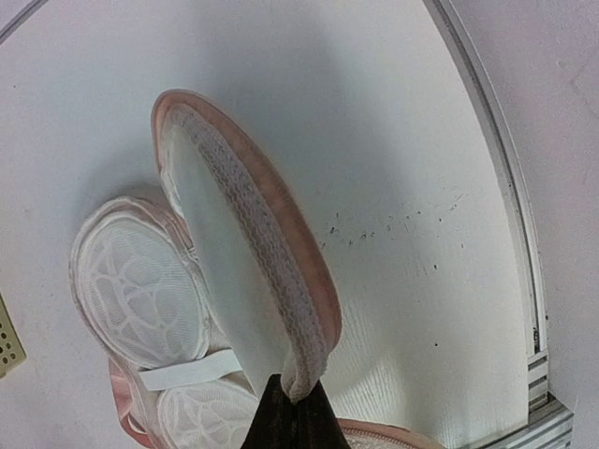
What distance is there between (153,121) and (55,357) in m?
0.313

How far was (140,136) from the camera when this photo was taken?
266mm

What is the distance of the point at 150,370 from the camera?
10.74 inches

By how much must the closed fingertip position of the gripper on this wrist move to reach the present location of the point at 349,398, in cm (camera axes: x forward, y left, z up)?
(17.6, -5.3, -11.1)

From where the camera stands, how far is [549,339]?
0.846 feet

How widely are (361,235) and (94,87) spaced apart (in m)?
0.298

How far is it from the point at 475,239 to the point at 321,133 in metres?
0.160

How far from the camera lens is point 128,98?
264 millimetres

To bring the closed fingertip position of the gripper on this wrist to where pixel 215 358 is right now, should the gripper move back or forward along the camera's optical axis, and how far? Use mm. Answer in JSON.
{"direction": "forward", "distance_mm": 172}

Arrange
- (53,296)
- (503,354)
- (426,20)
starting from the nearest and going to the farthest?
(426,20) < (503,354) < (53,296)

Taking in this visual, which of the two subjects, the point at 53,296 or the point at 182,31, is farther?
the point at 53,296

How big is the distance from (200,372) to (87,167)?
0.749ft

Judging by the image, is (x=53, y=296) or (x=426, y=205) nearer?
(x=426, y=205)

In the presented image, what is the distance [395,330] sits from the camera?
0.854ft

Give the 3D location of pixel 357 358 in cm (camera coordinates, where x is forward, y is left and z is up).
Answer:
(26.6, -5.8, -11.8)

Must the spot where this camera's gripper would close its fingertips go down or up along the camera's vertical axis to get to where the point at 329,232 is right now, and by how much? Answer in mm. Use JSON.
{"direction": "up", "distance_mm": 45}

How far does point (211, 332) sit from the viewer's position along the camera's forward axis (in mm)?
265

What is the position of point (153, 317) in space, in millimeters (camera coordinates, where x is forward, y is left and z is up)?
(266, 126, -84)

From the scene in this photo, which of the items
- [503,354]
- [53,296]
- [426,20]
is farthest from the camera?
[53,296]

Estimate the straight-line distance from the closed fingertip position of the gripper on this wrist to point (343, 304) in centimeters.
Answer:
17.4

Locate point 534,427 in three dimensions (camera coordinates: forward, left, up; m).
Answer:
(0.246, -0.280, -0.235)

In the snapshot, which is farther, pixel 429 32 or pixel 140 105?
pixel 140 105

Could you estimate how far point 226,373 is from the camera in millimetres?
266

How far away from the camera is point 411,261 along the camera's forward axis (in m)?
0.254

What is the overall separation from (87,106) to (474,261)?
39.9 centimetres

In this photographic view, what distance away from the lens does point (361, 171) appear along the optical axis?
0.823ft

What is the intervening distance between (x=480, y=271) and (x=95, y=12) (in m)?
0.476
